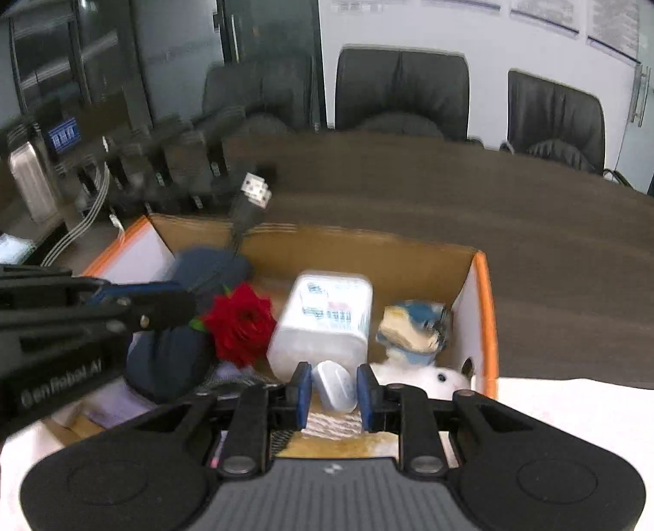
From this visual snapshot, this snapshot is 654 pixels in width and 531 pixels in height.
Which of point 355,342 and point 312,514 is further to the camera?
point 355,342

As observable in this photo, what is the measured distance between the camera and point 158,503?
37 mm

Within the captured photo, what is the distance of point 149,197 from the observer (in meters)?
0.432

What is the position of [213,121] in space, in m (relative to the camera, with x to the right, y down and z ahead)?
(-0.154, -0.198, 0.386)

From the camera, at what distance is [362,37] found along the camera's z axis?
6.522 ft

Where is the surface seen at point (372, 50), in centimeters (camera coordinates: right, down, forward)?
(15.4, -77.5, 94.6)

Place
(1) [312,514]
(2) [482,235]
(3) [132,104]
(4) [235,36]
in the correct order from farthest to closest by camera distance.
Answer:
(3) [132,104], (4) [235,36], (2) [482,235], (1) [312,514]

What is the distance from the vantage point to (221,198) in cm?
42.2

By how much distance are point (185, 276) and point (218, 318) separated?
5.6 cm

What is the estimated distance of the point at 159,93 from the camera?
268.1 centimetres

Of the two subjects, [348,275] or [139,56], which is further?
[139,56]

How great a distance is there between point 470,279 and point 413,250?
48 millimetres

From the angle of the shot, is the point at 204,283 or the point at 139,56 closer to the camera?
the point at 204,283

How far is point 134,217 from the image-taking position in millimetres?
461

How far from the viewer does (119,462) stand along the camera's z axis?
4.6 cm

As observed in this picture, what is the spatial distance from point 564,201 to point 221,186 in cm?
54.9

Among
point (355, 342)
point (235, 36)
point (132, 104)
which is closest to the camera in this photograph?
point (355, 342)

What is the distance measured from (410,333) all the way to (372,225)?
200 millimetres

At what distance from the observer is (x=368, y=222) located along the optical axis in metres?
0.391

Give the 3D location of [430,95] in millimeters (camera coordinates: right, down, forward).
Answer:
(349, -600, 960)

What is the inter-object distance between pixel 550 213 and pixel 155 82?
357.9cm

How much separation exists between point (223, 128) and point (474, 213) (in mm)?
352

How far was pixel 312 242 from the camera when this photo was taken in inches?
10.11
